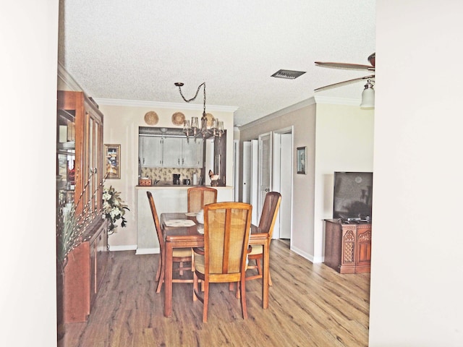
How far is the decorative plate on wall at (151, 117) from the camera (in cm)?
583.2
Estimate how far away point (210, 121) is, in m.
5.367
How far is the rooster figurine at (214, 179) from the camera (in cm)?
612.5
